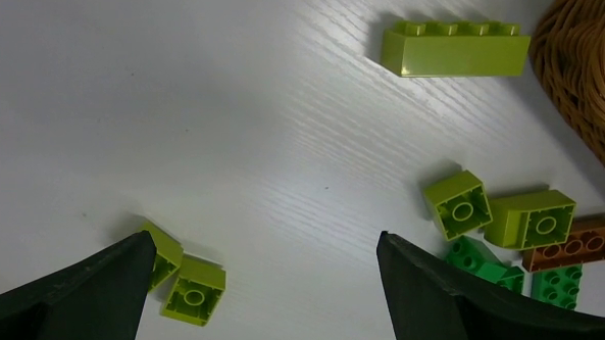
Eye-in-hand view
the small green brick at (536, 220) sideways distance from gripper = 17.2 cm to the right
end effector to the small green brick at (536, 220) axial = 6.7 cm
